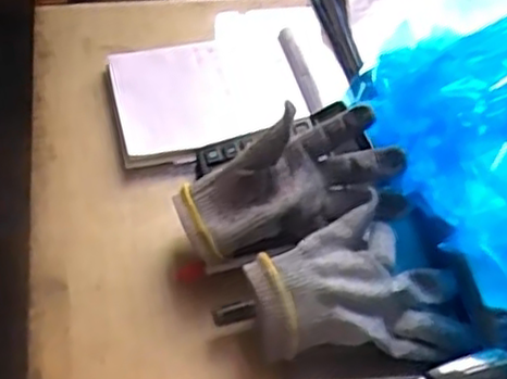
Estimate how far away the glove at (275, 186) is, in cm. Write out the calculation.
Edges: (193, 249), (374, 116)
Physical size ≈ 17.7 cm
Apparent size = √((374 − 193)² + (249 − 116)²) = 225 px
Focal length ≈ 780 px
Distance from the camera = focal length × physical size ÷ apparent size = 780 × 17.7 ÷ 225 = 61.4 cm
